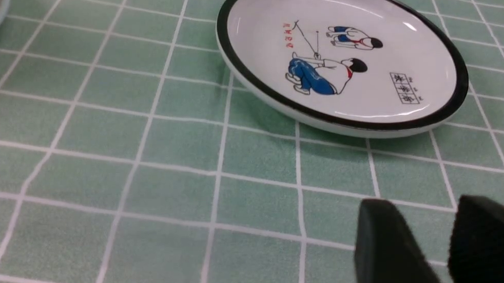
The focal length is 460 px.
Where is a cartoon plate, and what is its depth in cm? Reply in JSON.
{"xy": [348, 62], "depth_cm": 38.0}
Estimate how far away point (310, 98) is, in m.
0.34
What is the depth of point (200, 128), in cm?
30.3
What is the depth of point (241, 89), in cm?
33.9
